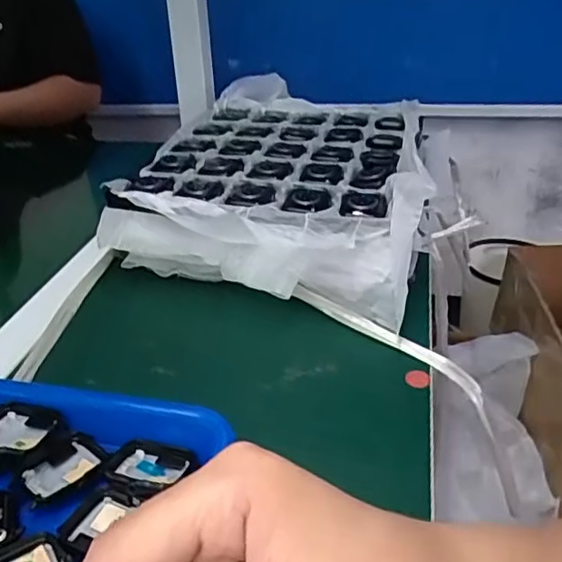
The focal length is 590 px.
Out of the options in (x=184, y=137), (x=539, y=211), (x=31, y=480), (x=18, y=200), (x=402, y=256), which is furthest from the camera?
(x=18, y=200)

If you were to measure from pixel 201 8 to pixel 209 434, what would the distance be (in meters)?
0.588

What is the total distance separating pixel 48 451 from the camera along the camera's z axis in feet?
1.082

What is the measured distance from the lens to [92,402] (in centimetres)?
34.3

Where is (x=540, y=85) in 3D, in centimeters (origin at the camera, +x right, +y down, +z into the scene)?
(46.5, -34.9, 105.8)

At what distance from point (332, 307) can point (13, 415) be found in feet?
0.773

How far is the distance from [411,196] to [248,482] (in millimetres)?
324

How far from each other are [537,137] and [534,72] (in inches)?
4.39

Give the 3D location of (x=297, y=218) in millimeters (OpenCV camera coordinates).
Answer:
(13, -51, 474)

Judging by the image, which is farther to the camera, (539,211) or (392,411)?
(539,211)

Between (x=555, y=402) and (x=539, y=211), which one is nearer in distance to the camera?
(x=555, y=402)

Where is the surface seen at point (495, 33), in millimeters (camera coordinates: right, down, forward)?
(313, -361, 864)

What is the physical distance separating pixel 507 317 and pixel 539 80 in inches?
16.53

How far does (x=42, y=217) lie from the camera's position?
4.358 feet

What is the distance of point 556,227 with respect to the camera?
3.779 ft

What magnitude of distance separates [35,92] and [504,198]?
91.8 centimetres

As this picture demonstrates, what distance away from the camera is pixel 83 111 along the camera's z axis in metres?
1.187

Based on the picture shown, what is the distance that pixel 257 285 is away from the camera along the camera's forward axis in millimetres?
467

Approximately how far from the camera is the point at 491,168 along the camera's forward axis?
1.081 metres

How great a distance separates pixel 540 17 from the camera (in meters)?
0.820

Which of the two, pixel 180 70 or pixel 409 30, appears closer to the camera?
pixel 180 70

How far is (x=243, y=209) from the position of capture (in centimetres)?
48.6

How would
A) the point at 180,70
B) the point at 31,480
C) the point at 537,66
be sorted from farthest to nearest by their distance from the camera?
the point at 537,66 → the point at 180,70 → the point at 31,480
